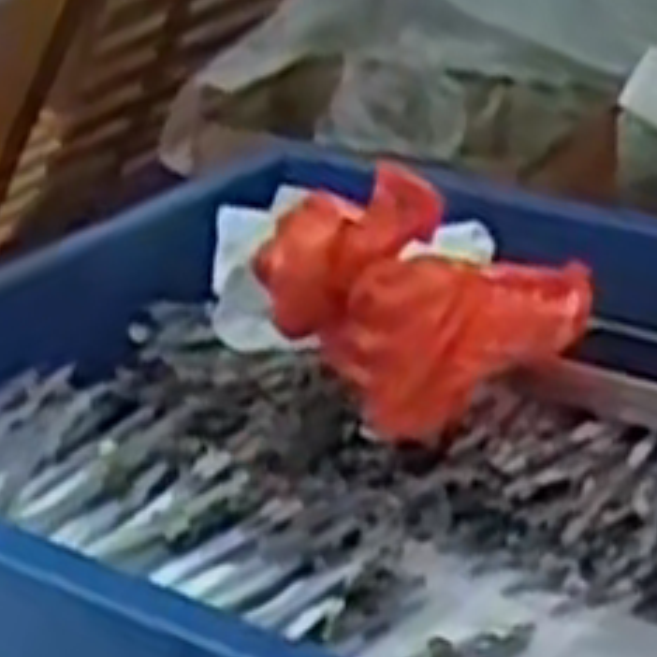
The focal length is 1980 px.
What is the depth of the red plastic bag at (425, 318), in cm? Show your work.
Edge pixels: (309, 192), (487, 383)
Real size ≈ 8.4 cm
Size in pixels = √((487 - 309)² + (383 - 192)²) = 261 px
Depth = focal length · real size / size in pixels = 1980 · 8.4 / 261 = 63.7 cm
